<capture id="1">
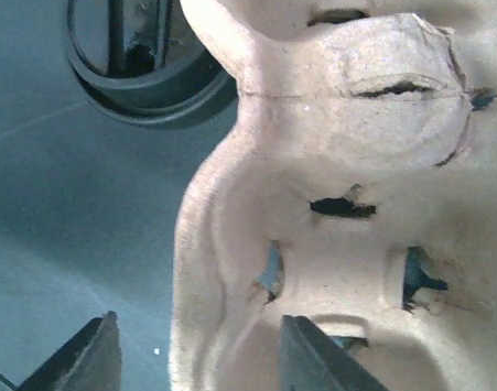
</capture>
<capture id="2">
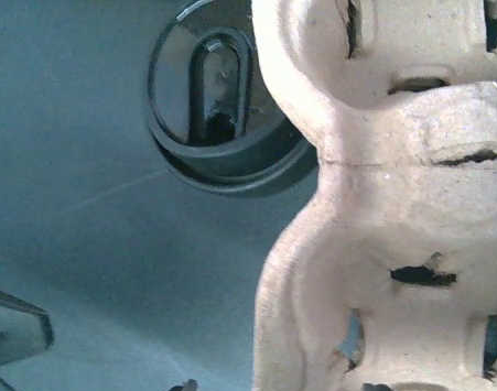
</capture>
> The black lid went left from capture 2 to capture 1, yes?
Yes
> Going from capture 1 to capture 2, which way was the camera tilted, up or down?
Up
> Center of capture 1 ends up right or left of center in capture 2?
Right
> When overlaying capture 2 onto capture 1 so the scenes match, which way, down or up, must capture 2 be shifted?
Up
